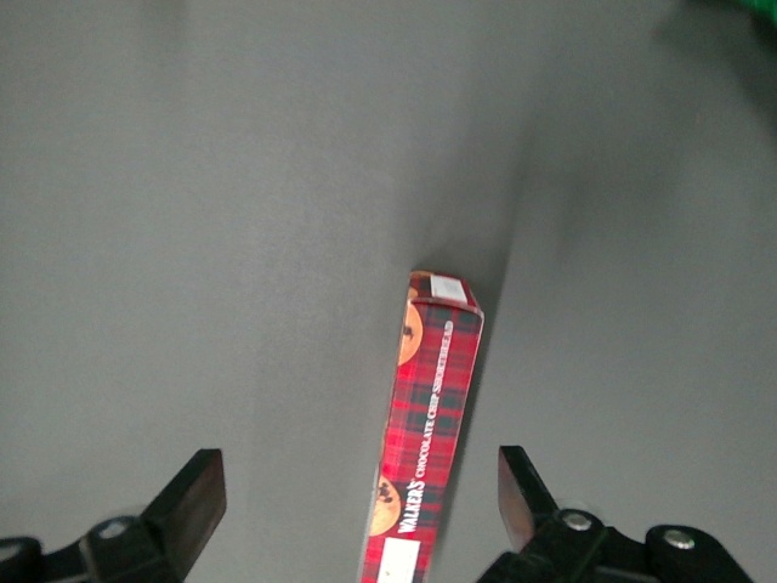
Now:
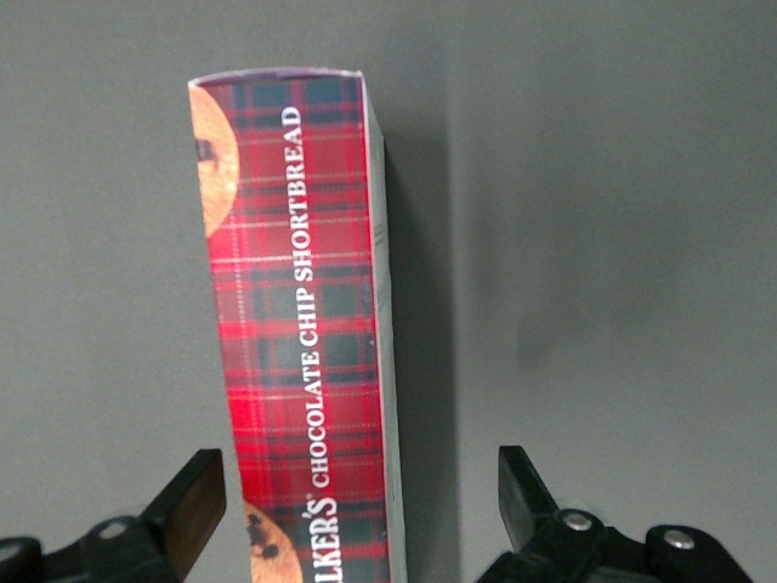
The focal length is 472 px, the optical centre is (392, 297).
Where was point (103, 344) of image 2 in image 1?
[269, 364]
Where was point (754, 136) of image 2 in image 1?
[659, 345]
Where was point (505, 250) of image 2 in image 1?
[513, 370]
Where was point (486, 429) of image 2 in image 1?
[475, 459]
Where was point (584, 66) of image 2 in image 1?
[582, 288]
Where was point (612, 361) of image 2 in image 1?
[553, 440]
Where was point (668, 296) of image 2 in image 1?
[592, 414]
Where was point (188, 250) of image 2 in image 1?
[336, 326]
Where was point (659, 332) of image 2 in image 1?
[583, 431]
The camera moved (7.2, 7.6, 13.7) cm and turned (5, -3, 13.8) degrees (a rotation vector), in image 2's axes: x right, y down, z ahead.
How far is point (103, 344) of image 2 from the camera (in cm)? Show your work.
Same point in image 1: (269, 364)
Lens distortion: small
Corrected for the turn = (269, 364) rotated by (-5, 3, -13.8) degrees = (317, 430)
Parallax in x = 317 − 103 = 214 px
Pixels from centre = 317 − 392 = -75 px
Depth = (focal length × move right − pixels from centre × move ahead) / parallax = (472 × 7.2 − (-75) × 13.7) / 214 = (3398.4 − (-1027.5)) / 214 = 4425.9 / 214 = 20.7 cm
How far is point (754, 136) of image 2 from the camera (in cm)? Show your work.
Same point in image 1: (659, 345)
Lens distortion: small
Corrected for the turn = (659, 345) rotated by (-5, 3, -13.8) degrees = (703, 318)
Parallax in y = 318 − 136 = 182 px
Pixels from centre = 318 − 297 = 21 px
Depth = (focal length × move down − pixels from centre × move ahead) / parallax = (472 × 7.6 − 21 × 13.7) / 182 = (3587.2 − 287.7) / 182 = 3299.5 / 182 = 18.1 cm
